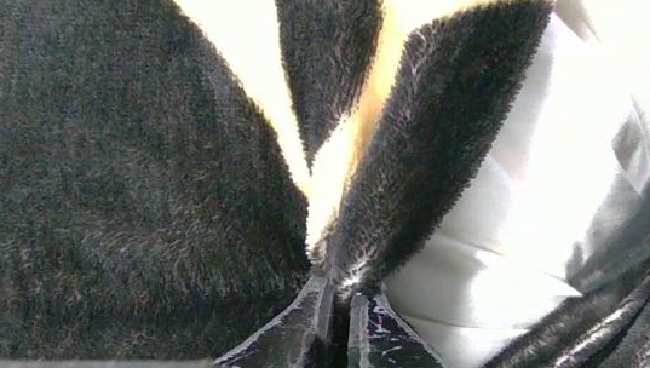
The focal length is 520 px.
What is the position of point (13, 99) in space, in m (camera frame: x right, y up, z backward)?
(-0.080, 0.021, -0.143)

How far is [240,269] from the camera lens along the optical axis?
0.136 meters

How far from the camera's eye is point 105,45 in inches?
5.66

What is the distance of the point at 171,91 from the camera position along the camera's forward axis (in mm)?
142

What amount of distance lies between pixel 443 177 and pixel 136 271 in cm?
8.1

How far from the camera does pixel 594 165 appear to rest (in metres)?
0.127

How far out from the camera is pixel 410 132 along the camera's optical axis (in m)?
0.110

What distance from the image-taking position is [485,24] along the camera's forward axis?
11.0 cm

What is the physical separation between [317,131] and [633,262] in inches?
3.38

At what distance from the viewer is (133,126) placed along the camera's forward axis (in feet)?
0.468

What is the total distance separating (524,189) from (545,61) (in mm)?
33

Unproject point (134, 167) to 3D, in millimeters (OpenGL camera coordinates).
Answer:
(-49, 4, -142)

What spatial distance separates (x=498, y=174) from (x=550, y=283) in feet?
0.108

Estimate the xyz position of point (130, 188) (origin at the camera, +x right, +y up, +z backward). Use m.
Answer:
(-0.050, -0.001, -0.141)

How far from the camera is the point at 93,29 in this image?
0.474 feet

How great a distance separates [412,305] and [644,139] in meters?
0.074

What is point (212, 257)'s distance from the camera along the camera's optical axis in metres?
0.136

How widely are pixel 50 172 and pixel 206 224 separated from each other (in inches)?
1.69
